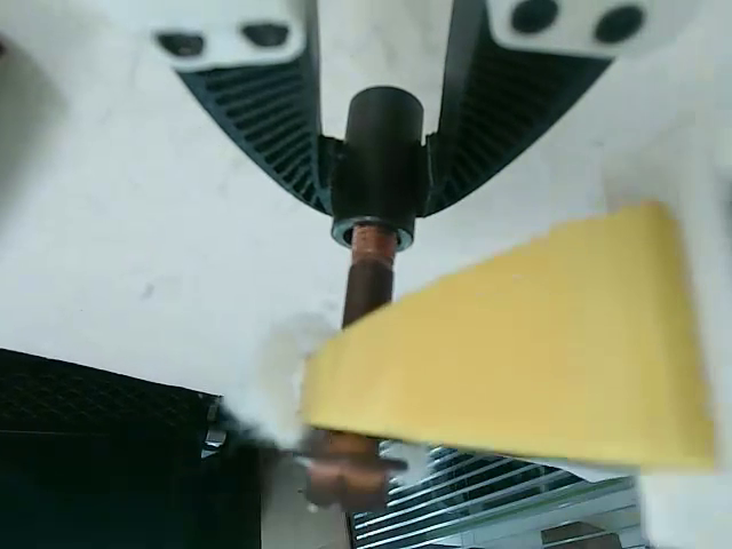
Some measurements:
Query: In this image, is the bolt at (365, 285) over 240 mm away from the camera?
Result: no
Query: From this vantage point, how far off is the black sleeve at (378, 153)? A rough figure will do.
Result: It's roughly 123 mm from the lens.
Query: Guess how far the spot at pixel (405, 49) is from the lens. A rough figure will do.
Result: 205 mm from the camera.
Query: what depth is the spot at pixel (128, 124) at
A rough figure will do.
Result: That's 231 mm.
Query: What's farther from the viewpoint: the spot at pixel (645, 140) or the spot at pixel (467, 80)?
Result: The spot at pixel (645, 140) is the more distant one.
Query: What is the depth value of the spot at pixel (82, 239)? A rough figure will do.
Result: 293 mm.
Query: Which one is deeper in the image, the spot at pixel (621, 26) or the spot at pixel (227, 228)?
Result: It's the spot at pixel (227, 228).
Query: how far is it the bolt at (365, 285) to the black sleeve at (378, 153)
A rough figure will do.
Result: approx 33 mm
